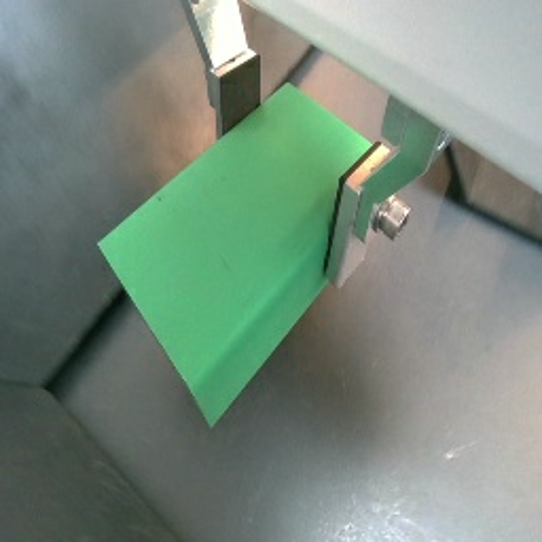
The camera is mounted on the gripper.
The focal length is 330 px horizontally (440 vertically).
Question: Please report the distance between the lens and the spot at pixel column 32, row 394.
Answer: 15.2 cm.

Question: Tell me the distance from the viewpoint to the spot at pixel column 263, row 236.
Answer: 12.7 cm.

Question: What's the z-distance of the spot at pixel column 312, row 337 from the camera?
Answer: 17.7 cm.

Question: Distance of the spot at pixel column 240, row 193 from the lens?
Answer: 13.7 cm.

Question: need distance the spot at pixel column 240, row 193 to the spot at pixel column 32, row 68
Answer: 12.3 cm.

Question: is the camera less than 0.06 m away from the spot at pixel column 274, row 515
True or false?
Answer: False.

